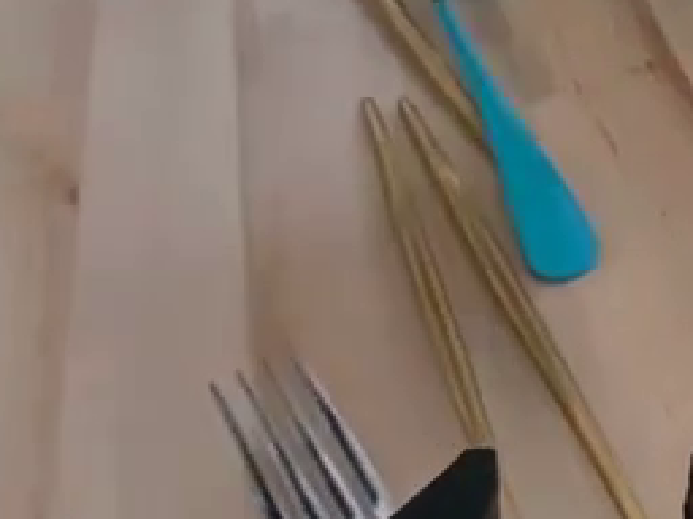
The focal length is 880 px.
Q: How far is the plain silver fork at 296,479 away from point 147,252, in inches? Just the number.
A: 3.3
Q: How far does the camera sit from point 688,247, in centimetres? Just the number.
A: 22.5
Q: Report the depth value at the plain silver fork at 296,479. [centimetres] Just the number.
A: 20.3
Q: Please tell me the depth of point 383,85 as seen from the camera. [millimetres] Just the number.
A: 282
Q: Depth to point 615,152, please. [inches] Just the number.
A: 9.8
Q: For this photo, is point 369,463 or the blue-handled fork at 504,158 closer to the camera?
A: point 369,463
